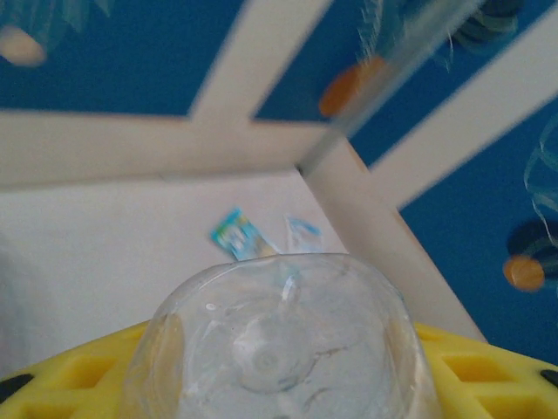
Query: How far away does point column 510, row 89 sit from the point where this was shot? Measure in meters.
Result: 0.588 meters
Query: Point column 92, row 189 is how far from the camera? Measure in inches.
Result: 21.0 inches
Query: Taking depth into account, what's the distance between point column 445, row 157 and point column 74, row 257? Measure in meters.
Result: 0.666 meters
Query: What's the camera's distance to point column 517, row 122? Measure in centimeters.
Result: 58.9 centimeters
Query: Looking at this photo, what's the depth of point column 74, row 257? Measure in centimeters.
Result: 46.0 centimeters
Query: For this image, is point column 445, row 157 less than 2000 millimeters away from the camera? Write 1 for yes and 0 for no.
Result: 1
